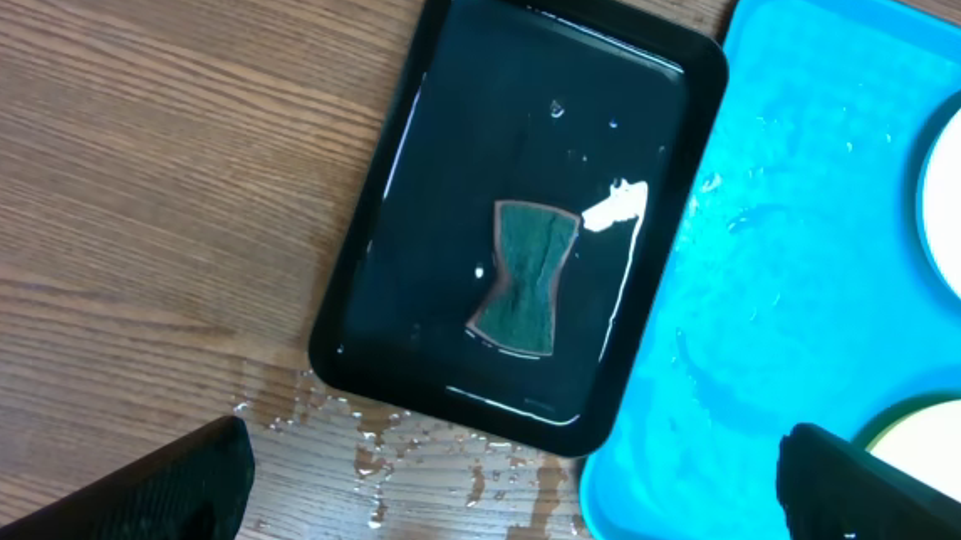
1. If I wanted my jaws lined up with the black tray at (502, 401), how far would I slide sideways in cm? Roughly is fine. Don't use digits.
Left one centimetre.
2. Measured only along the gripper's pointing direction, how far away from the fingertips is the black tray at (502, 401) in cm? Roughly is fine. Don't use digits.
Twenty-one centimetres.
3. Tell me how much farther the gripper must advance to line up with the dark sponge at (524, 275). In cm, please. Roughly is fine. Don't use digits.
Twenty-three centimetres.
